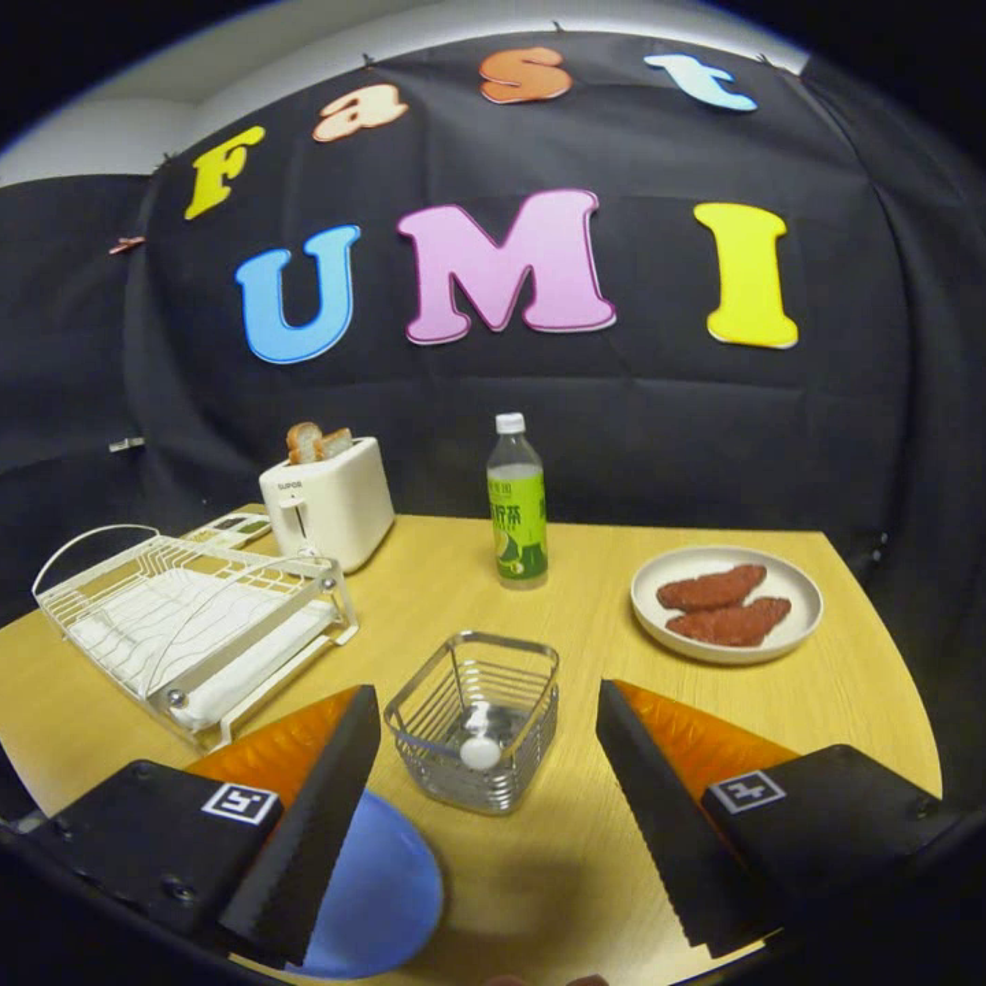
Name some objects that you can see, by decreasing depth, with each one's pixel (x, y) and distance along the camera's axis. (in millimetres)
blue letter: [269, 334]; 752 mm
pink letter: [548, 240]; 581 mm
yellow letter: [749, 311]; 556 mm
white toaster: [340, 508]; 540 mm
green plastic bottle: [514, 469]; 461 mm
white dish rack: [199, 629]; 425 mm
white bowl: [785, 579]; 416 mm

